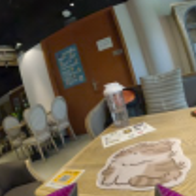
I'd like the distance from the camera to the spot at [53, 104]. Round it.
329 cm
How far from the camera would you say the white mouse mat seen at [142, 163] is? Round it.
40 cm
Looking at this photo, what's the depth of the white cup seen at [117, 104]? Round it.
78 cm
